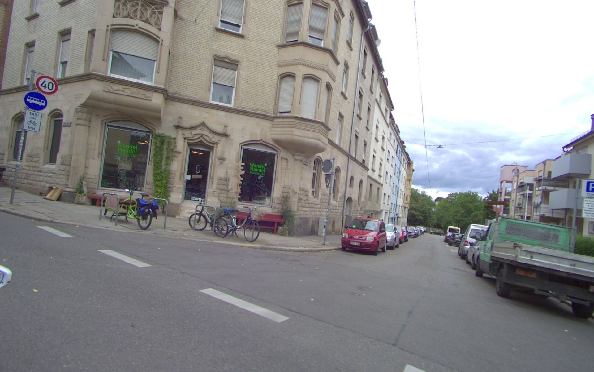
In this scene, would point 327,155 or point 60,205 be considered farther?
point 327,155

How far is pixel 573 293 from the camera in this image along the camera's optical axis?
659 centimetres

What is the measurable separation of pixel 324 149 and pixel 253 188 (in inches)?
273

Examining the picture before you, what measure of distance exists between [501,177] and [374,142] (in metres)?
31.3

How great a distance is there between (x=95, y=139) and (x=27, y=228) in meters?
6.49

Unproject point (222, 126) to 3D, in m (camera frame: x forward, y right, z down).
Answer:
(14.20, -3.51, -3.06)

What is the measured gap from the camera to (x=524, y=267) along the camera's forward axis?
7072 mm

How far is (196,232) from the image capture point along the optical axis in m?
10.0

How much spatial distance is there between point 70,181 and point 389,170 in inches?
1496

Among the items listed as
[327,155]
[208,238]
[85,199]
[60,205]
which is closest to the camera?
[208,238]

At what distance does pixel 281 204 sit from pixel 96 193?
26.0ft

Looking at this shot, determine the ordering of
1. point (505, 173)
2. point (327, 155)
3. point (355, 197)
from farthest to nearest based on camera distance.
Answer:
1. point (505, 173)
2. point (355, 197)
3. point (327, 155)

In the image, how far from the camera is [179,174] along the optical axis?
1369 centimetres

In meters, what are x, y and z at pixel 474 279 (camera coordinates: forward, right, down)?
(10.31, 5.93, 2.75)

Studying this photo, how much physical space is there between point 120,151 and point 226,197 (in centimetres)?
582

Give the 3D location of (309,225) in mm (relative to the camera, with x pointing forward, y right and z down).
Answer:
(16743, 610, 1637)

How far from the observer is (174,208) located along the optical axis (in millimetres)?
13343

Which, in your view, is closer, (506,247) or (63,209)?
(506,247)

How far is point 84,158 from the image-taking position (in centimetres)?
1239

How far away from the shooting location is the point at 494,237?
9425mm

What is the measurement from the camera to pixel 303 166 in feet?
50.8

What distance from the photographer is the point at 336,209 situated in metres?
21.5
